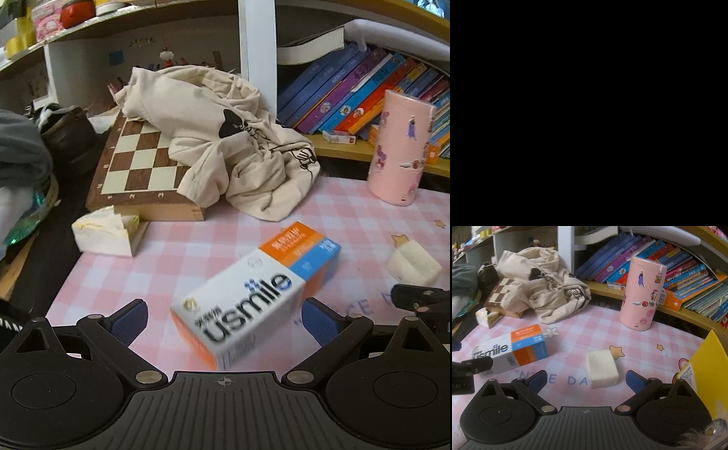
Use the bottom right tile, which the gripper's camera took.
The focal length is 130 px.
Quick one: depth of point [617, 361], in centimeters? 22.5 cm
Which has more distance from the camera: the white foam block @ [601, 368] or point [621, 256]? point [621, 256]
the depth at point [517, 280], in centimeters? 27.1 cm
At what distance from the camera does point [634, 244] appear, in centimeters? 28.4 cm
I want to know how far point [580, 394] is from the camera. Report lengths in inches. 7.0 in
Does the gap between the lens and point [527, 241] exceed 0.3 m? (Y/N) Y
